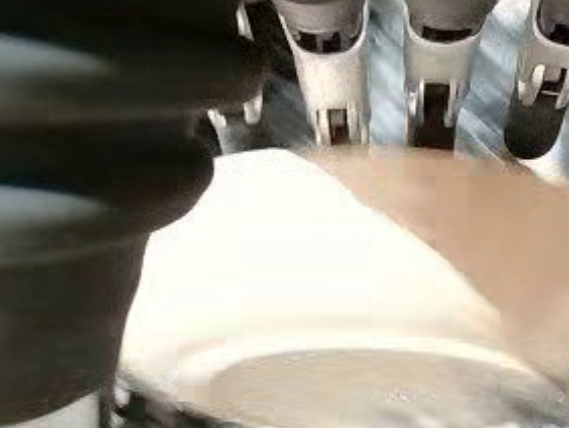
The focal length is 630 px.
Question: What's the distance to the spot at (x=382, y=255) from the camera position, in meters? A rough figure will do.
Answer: 0.11 m

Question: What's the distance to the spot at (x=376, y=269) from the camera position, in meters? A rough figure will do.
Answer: 0.11 m

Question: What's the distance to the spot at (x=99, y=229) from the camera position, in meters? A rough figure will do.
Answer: 0.06 m

